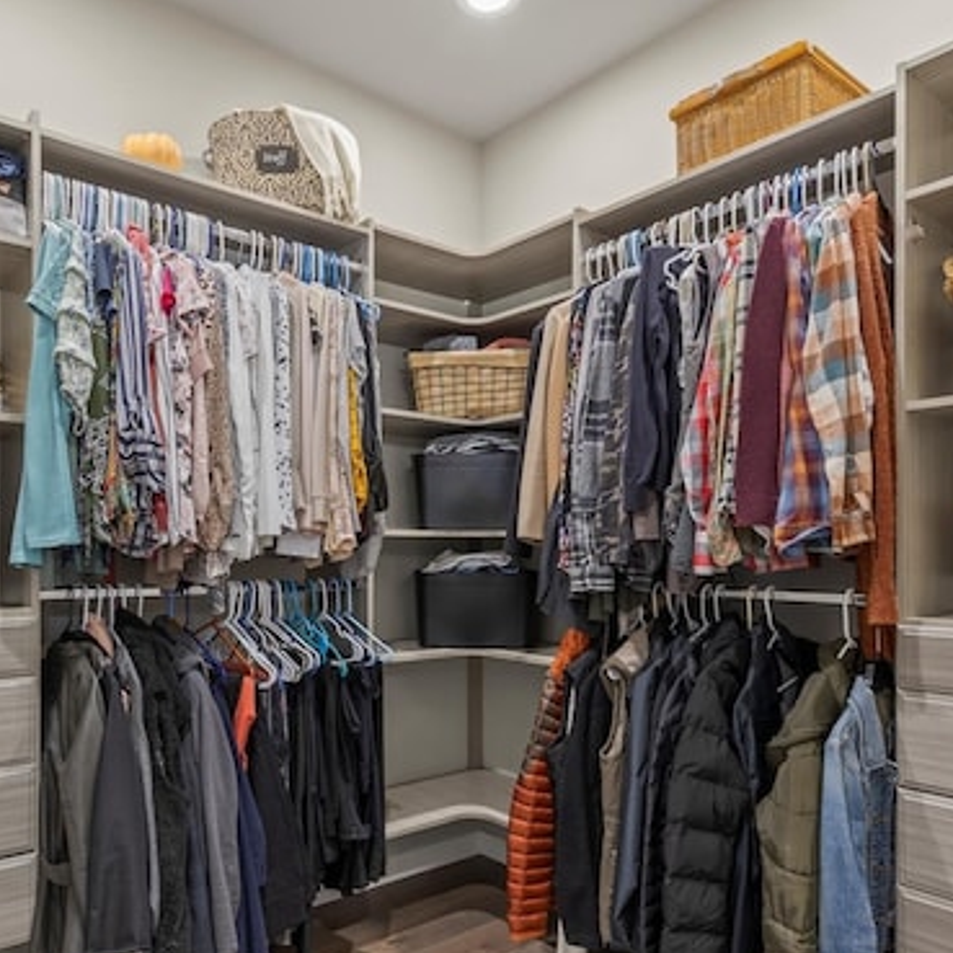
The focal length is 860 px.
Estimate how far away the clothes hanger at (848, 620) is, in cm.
179.3
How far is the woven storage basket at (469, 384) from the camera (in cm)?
268.8
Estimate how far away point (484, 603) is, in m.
2.666
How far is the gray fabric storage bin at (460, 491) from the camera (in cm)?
268.8
